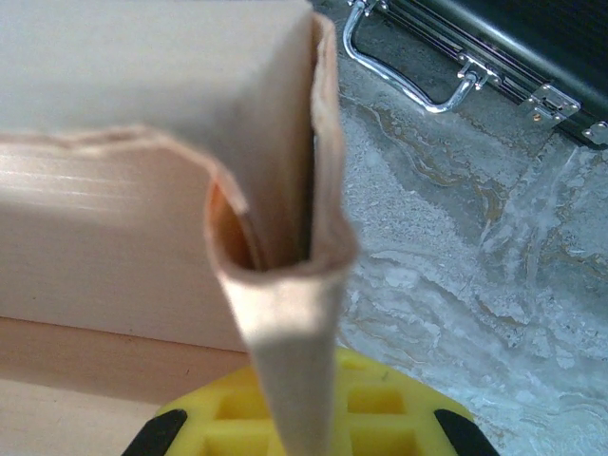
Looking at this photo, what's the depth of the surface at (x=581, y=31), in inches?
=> 8.3 inches
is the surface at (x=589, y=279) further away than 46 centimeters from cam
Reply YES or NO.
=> NO
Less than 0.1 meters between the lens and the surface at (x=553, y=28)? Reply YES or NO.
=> NO
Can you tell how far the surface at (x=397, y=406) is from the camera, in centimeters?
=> 6.7 centimeters
